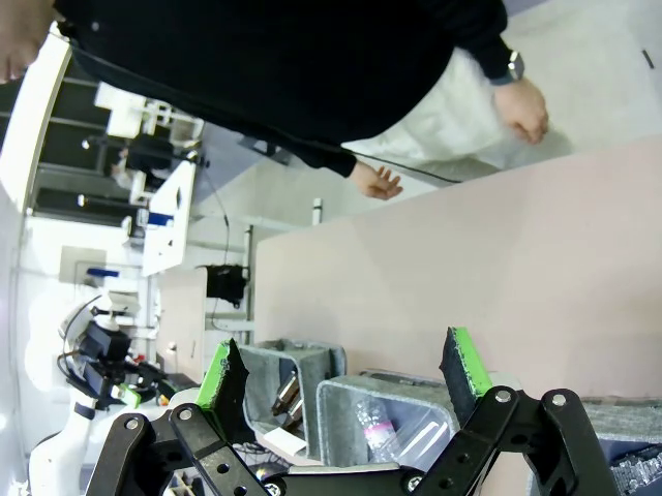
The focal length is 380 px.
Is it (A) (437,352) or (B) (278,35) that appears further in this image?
(A) (437,352)

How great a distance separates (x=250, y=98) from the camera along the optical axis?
0.476 m

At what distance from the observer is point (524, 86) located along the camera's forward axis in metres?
0.470

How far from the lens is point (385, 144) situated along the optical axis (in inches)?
24.05

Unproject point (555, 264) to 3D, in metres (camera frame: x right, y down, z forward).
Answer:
(0.314, 0.007, 0.448)

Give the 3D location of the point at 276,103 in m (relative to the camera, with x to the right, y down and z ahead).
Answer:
(-0.067, -0.215, 0.490)

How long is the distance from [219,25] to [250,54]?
5.5 cm

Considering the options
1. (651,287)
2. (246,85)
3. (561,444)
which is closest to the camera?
(561,444)

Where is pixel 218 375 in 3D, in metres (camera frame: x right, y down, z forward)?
(-0.036, 0.040, 0.122)

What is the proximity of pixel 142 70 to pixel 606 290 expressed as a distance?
65.0 cm

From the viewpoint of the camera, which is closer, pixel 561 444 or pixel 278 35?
pixel 561 444

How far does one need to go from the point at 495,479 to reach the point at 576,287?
0.310m

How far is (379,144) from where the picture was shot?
0.612m

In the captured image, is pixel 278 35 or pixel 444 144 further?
pixel 444 144

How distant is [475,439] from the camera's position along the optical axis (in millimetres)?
82

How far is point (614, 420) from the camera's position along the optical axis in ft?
1.022

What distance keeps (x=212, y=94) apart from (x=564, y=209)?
504 mm

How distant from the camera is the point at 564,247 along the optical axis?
1.438ft

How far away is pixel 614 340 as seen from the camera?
13.94 inches

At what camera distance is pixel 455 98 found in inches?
20.31

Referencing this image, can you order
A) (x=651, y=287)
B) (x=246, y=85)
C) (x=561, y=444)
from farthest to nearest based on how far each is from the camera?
(x=246, y=85)
(x=651, y=287)
(x=561, y=444)

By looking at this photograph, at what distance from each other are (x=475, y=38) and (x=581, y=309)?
378mm
